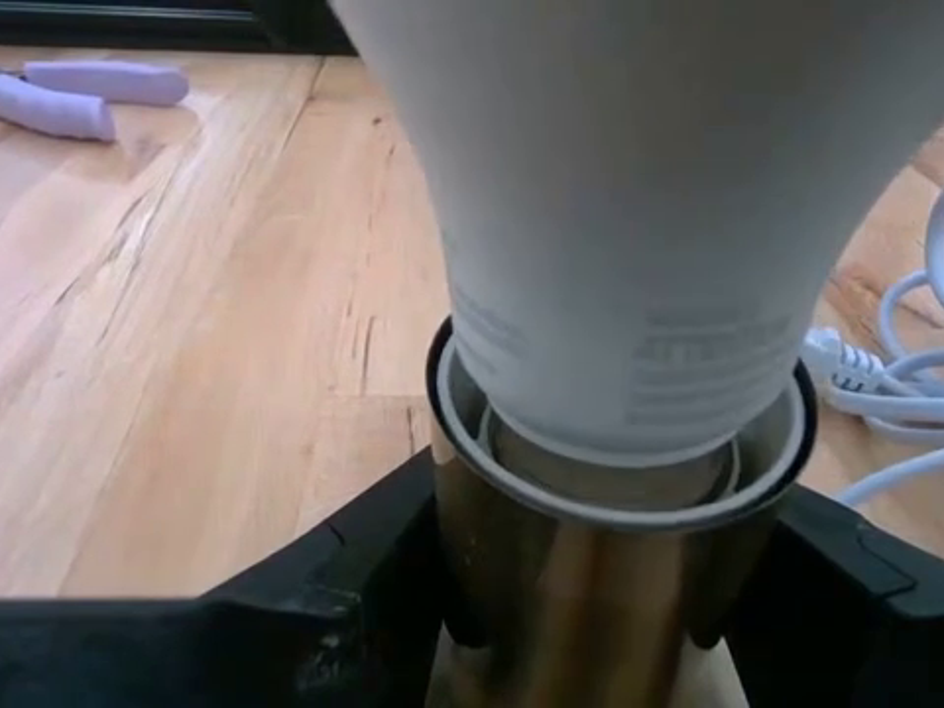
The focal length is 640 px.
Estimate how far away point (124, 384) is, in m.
0.170
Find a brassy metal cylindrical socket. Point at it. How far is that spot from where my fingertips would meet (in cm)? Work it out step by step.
Where the fingertips would meet: pixel (583, 470), depth ≈ 11.0 cm
Brassy metal cylindrical socket: pixel (600, 553), depth ≈ 6.6 cm
Ahead = object depth − fingertip depth = 6.6 − 11.0 = -4.4 cm
Right of the fingertips ≈ -0.2 cm
Down from the fingertips ≈ 0.1 cm
Total distance = √(ahead² + right² + down²) = √((-4.4)² + (-0.2)² + 0.1²) = 4.4 cm
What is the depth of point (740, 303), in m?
0.053
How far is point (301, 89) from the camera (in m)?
0.358
